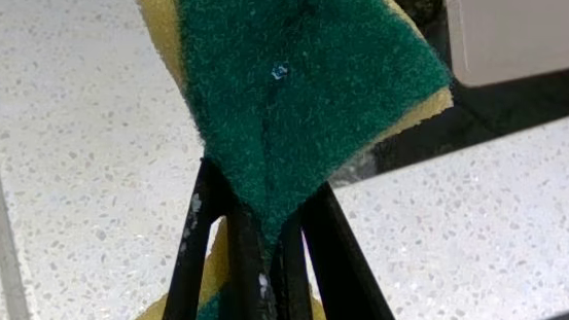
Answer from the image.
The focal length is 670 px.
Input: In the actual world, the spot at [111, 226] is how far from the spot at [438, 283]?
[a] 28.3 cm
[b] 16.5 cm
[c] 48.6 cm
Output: [b]
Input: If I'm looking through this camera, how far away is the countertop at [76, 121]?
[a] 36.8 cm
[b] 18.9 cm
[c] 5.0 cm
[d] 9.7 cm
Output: [a]
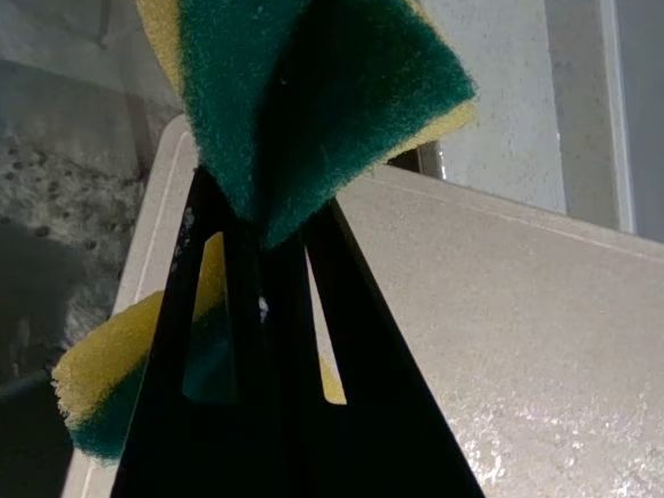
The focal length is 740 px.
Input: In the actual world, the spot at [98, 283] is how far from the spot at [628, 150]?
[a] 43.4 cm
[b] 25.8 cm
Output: [a]
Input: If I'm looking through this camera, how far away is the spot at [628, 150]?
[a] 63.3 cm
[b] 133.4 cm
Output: [a]
